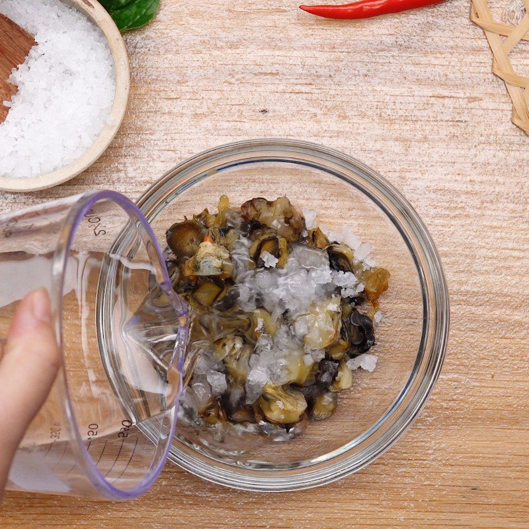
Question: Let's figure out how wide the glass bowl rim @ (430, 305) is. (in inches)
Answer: 6.9 inches

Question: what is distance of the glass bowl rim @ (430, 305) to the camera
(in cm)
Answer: 43.7 centimeters

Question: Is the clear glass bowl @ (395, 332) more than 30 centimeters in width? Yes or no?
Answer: no

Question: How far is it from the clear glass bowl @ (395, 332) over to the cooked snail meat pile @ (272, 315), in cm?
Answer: 7.5 centimeters

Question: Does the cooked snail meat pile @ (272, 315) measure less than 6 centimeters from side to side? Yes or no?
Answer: no

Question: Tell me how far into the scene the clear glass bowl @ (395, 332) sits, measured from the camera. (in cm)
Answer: 44.3 centimeters

